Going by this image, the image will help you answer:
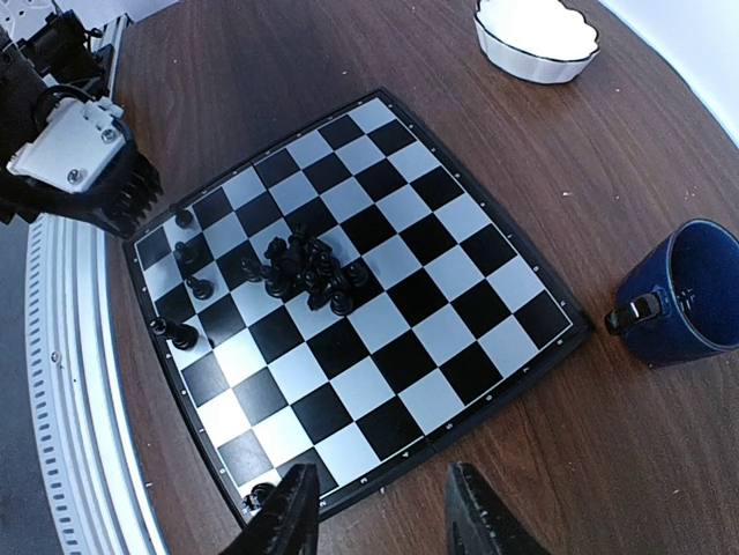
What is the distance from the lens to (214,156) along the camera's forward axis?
0.348 m

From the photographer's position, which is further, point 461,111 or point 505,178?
point 461,111

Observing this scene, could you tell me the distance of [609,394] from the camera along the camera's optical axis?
24.5 cm

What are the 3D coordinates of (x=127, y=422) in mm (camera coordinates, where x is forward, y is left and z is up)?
(263, 204, -122)

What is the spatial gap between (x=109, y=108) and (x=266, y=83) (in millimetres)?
258

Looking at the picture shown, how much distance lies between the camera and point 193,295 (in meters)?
0.279

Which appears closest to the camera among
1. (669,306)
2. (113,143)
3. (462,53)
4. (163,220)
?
(113,143)

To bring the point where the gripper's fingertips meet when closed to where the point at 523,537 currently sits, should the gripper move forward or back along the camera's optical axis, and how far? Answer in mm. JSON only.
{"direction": "back", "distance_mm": 34}

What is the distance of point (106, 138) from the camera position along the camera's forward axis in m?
0.147

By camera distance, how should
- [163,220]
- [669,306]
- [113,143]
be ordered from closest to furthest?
[113,143] → [669,306] → [163,220]

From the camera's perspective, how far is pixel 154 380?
274mm

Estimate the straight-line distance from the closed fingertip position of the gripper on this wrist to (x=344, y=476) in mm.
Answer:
156

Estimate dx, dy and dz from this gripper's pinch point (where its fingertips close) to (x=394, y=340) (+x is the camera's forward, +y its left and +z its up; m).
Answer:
(0.165, -0.011, 0.011)

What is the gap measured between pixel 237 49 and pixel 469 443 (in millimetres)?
488

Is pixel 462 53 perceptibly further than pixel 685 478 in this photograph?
Yes

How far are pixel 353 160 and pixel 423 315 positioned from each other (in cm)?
13.9

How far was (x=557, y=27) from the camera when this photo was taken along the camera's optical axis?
0.360m

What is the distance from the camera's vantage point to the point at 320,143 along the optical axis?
1.052 ft

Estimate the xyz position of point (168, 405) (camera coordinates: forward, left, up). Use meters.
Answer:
(0.266, 0.162, -0.102)

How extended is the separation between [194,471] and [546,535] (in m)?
0.260

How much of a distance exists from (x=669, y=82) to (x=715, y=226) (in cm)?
29.5

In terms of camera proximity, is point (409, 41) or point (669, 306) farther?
point (409, 41)

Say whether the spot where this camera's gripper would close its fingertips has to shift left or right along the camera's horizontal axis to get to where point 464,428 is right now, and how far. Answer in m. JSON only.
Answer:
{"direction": "right", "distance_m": 0.056}

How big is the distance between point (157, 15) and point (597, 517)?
0.843 metres

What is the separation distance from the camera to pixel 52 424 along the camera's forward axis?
0.850ft

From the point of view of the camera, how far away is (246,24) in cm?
43.1

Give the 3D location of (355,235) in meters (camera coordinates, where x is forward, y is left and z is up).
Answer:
(0.286, 0.015, 0.029)
